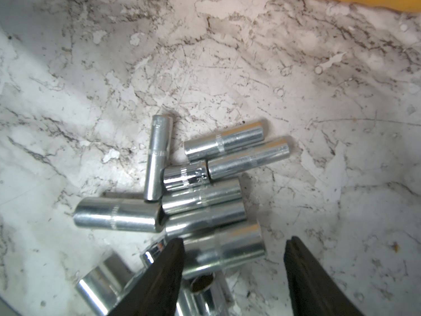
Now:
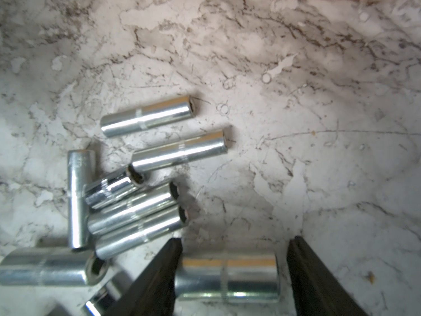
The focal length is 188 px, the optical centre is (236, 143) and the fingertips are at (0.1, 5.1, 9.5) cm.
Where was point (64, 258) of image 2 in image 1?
[136, 207]
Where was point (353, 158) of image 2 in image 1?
[387, 144]
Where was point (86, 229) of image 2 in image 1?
[161, 183]
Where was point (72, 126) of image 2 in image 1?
[143, 94]
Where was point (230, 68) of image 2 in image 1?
[287, 59]
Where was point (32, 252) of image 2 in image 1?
[103, 200]
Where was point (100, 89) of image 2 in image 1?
[172, 65]
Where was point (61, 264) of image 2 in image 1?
[133, 212]
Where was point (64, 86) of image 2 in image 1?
[139, 59]
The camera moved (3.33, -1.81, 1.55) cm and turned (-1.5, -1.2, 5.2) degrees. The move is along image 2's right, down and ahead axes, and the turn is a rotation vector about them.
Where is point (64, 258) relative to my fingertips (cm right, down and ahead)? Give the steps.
Same point in image 1: (136, 207)
Lens distortion: small
Corrected for the turn = (136, 207) rotated by (1.5, 1.2, -5.2) degrees = (148, 209)
Disparity in x = 148 − 64 = 84 px
Pixels from centre = 148 − 236 = -88 px
Depth = (focal length × move right − pixels from centre × move ahead) / disparity = (188 × 3.33 − (-88) × 1.55) / 84 = (626.04 − (-136.4)) / 84 = 762.44 / 84 = 9.1 cm
Right of the camera ≈ -8.3 cm
Down from the camera ≈ 5.2 cm
From the fingertips = (right, down, depth) − fingertips = (-8.3, 5.2, 9.1) − (0.1, 5.1, 9.5) = (-8.4, 0.1, -0.4) cm
Between the fingers? no
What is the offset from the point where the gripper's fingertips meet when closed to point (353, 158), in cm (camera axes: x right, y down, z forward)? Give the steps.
Same point in image 1: (387, 144)
Lens distortion: small
Corrected for the turn = (387, 144) rotated by (1.5, 1.2, -5.2) degrees = (393, 125)
Disparity in x = 393 − 353 = 40 px
Pixels from centre = 393 − 236 = 157 px
Depth = (focal length × move right − pixels from centre × move ahead) / disparity = (188 × 3.33 − 157 × 1.55) / 40 = (626.04 − 243.35) / 40 = 382.69 / 40 = 9.6 cm
Right of the camera = (x − centre x) × depth / focal length = (353 − 236) × 9.6 / 188 = 6.0 cm
Down from the camera = (y − centre y) × depth / focal length = (158 − 143) × 9.6 / 188 = 0.8 cm
From the fingertips = (right, down, depth) − fingertips = (6.0, 0.8, 9.6) − (0.1, 5.1, 9.5) = (5.9, -4.3, 0.1) cm
Between the fingers? no
